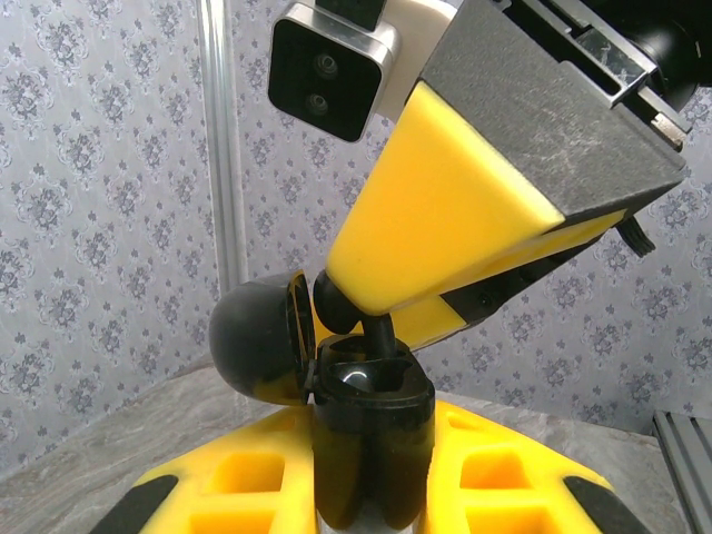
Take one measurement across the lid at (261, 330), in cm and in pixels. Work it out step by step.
Physical size: about 2.1 cm
Edges: (255, 280), (270, 403)
Size in pixels = sqrt((270 - 255)^2 + (403 - 280)^2) = 124 px
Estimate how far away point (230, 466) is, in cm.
6.6
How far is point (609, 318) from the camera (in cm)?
62.3
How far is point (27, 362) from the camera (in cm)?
52.8
